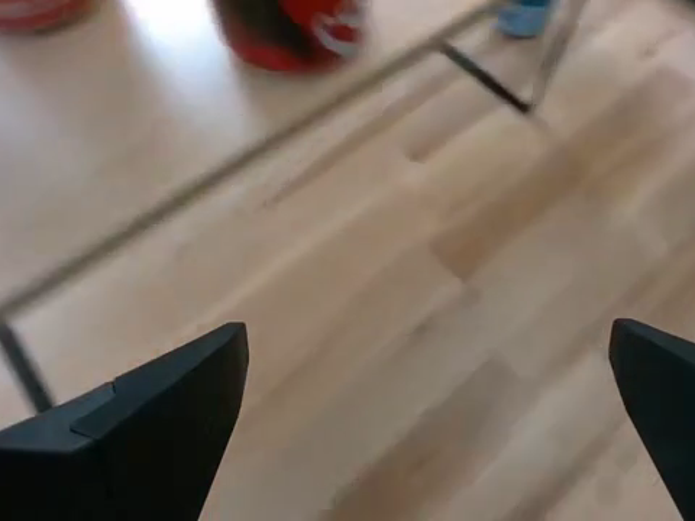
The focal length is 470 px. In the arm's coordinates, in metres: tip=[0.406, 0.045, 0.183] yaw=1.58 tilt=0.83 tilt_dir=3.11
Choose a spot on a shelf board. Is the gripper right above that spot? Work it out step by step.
Shelf board: pixel (94, 145)
Spot straight below the gripper: (390, 446)
Offset right in the picture ≈ -0.124 m
Offset up in the picture ≈ 0.094 m
Picture right, in the arm's axes = (cos(yaw), sin(yaw)) = (cos(1.58), sin(1.58)) = (-0.009, 1.000)
Picture up, in the arm's axes = (-sin(yaw), cos(yaw)) = (-1.000, -0.009)
Move = offset right · picture right + offset up · picture up = -0.124 · (-0.009, 1.000) + 0.094 · (-1.000, -0.009) = (-0.093, -0.125) m
Target = tip + move = (0.406, 0.045) + (-0.093, -0.125) = (0.313, -0.080) m
Distance to move = √((-0.093)² + (-0.125)²) = 0.156 m
Lined up (within 0.02 m)? 0.156 ≥ 0.02, so no
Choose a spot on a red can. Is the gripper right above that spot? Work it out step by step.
Red can: pixel (287, 29)
Spot straight below the gripper: (390, 446)
Offset right in the picture ≈ -0.046 m
Offset up in the picture ≈ 0.125 m
Picture right, in the arm's axes = (cos(yaw), sin(yaw)) = (cos(1.58), sin(1.58)) = (-0.009, 1.000)
Picture up, in the arm's axes = (-sin(yaw), cos(yaw)) = (-1.000, -0.009)
Move = offset right · picture right + offset up · picture up = -0.046 · (-0.009, 1.000) + 0.125 · (-1.000, -0.009) = (-0.125, -0.047) m
Target = tip + move = (0.406, 0.045) + (-0.125, -0.047) = (0.281, -0.002) m
Distance to move = √((-0.125)² + (-0.047)²) = 0.134 m
Lined up (within 0.02 m)? 0.134 ≥ 0.02, so no
